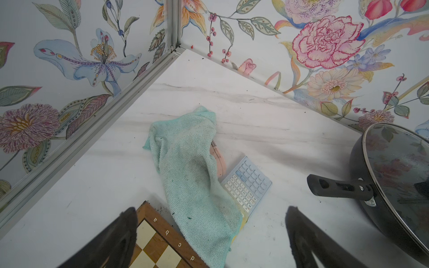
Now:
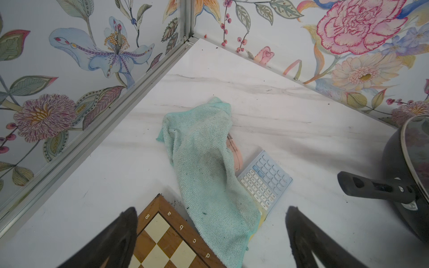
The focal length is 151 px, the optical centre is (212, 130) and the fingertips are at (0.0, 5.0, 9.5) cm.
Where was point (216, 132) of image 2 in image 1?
[201, 140]
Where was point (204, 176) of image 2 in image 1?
[189, 182]
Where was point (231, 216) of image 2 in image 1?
[215, 220]
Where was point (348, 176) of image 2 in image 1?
[315, 178]
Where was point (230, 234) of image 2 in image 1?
[214, 236]
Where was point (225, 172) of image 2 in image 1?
[208, 177]
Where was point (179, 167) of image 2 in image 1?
[165, 174]
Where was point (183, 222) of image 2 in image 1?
[169, 227]
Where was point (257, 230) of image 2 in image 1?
[239, 231]
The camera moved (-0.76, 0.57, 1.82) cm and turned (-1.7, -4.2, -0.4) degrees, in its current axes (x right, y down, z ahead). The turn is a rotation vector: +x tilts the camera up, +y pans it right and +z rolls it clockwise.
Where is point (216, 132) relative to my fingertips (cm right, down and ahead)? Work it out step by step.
Same point in image 1: (201, 140)
Lens distortion: small
With the camera's turn undone = (201, 140) rotated by (1.7, 4.2, 0.4) degrees = (212, 135)
Shift in x = 212 - 216 = -4 px, too small to triangulate
Depth ~ 24.6 cm
Right of the camera = (x - centre x) * depth / focal length = (216 - 212) * 24.6 / 151 = 0.7 cm
Down from the camera = (y - centre y) * depth / focal length = (132 - 130) * 24.6 / 151 = 0.3 cm
From the fingertips = (right, down, depth) - fingertips = (0.7, 0.3, 24.6) - (0.0, 5.0, 9.5) = (0.7, -4.7, 15.1) cm
Between the fingers? no
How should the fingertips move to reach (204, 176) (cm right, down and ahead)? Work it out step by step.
Same point in image 1: (189, 182)
Lens distortion: small
With the camera's turn undone = (189, 182) rotated by (1.7, 4.2, 0.4) degrees = (200, 177)
Shift in x = 200 - 204 = -4 px, too small to triangulate
Depth ~ 24.4 cm
Right of the camera ~ -1.3 cm
Down from the camera ~ 6.9 cm
From the fingertips = (right, down, depth) - fingertips = (-1.3, 6.9, 24.4) - (0.0, 5.0, 9.5) = (-1.3, 1.9, 14.9) cm
Between the fingers? no
